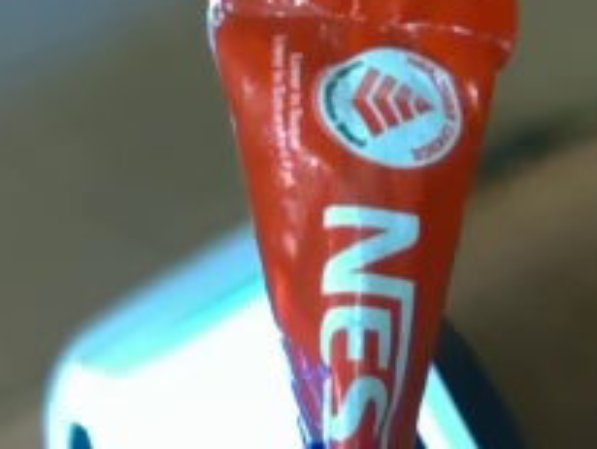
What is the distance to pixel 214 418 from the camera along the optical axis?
0.202 meters

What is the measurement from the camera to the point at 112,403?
213 mm

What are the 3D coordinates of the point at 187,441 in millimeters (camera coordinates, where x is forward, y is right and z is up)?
(204, -23, -45)

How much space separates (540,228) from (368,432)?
19.6 centimetres

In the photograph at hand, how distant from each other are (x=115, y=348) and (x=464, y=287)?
10.8 centimetres

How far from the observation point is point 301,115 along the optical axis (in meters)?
0.088

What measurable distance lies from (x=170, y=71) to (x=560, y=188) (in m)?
0.120

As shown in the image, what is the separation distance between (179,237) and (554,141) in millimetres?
115

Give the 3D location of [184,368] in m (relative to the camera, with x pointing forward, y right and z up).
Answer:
(0.207, -0.024, -0.030)

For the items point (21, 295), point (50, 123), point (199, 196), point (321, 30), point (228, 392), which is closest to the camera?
point (321, 30)

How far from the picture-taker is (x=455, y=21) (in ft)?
0.292

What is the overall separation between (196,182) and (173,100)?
0.116ft

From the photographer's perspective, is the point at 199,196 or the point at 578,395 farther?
the point at 199,196

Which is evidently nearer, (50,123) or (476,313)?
(50,123)

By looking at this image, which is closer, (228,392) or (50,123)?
(228,392)

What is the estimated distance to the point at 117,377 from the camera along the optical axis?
0.213m

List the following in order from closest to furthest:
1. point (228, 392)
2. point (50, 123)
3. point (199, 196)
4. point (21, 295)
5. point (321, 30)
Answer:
point (321, 30), point (228, 392), point (50, 123), point (199, 196), point (21, 295)

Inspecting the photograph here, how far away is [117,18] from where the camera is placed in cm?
20.7

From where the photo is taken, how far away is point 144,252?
11.25 inches

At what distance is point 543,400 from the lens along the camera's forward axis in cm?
25.2

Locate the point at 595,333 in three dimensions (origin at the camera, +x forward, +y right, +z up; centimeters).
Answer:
(25.0, 7.9, -2.9)

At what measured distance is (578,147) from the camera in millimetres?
274

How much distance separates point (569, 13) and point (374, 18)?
161 mm
